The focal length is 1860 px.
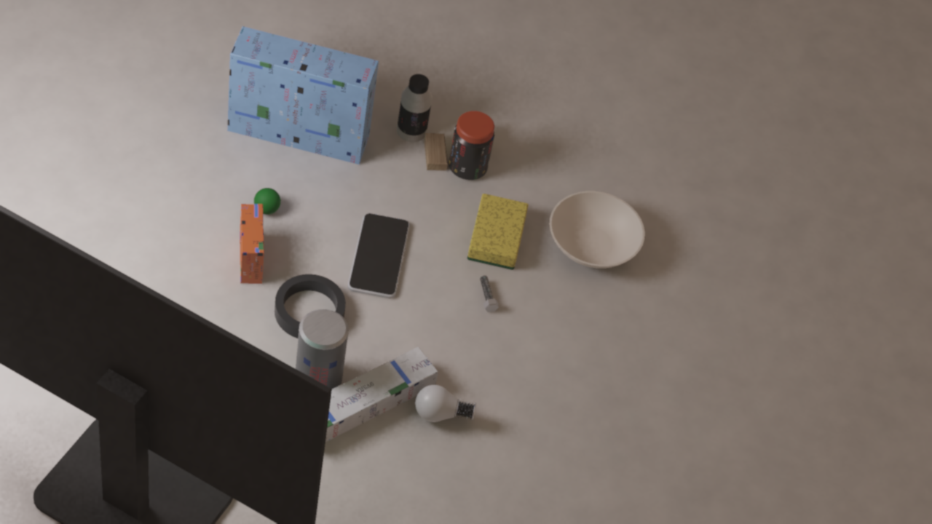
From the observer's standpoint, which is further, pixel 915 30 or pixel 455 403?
pixel 915 30

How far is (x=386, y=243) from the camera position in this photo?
2.73 meters

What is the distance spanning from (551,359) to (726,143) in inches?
20.96

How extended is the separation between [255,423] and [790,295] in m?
0.98

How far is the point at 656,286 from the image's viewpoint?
275.4 centimetres

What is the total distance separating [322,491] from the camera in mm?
2469

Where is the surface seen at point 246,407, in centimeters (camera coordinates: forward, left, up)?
(211.0, 24.9, -16.5)

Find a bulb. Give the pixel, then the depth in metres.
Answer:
[441,405], 2.524 metres

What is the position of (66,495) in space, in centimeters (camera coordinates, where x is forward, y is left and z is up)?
(240.6, 51.7, -30.2)

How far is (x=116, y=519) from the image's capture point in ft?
7.86

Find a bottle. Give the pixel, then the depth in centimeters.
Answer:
[414, 109], 281.1 centimeters

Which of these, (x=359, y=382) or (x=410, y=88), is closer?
(x=359, y=382)

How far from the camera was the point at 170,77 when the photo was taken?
9.475 ft

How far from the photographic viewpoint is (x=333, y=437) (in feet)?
8.27

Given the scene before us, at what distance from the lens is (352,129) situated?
276.9cm

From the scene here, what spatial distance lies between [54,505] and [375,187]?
71.0 cm

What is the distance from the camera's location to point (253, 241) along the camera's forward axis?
261.9 centimetres

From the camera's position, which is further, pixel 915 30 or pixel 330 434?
pixel 915 30

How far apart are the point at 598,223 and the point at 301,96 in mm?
484
